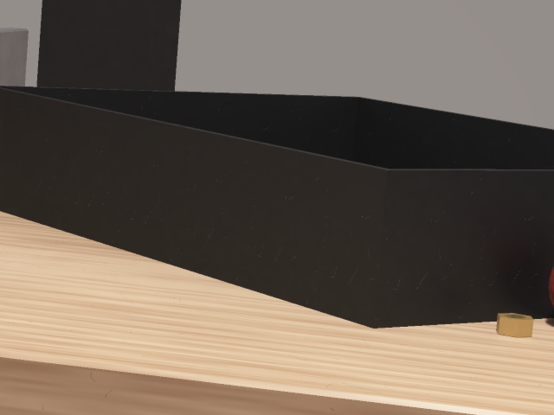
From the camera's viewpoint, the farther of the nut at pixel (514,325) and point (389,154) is point (389,154).
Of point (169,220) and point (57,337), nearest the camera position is point (57,337).
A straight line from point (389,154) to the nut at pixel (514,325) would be 45.6 centimetres long.
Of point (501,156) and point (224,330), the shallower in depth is point (224,330).
